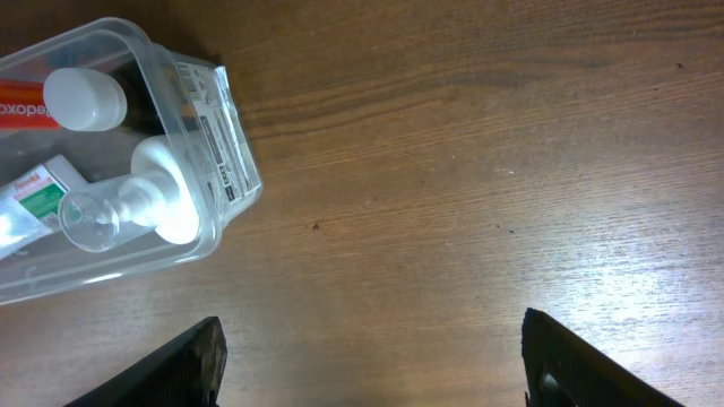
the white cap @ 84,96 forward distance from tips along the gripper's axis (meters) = 0.109
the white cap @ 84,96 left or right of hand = left
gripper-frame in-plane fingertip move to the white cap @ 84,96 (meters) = left 0.134, up 0.045
